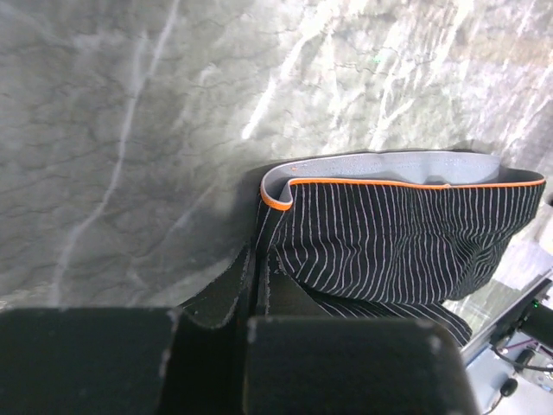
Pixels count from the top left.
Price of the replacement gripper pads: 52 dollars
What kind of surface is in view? It is a grey, marbled surface with pale streaks.
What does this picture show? A dark pinstriped garment with a grey and orange-edged band lies crumpled in front of a black gripper.
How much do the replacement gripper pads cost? 52 dollars
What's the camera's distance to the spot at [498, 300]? about 498 mm
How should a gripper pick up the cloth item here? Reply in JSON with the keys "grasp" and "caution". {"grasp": "pinch a fold of the fabric near the waistband", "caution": "lift slowly so the soft cloth doesn't slip or snag"}
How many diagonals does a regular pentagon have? A regular pentagon has five diagonals.
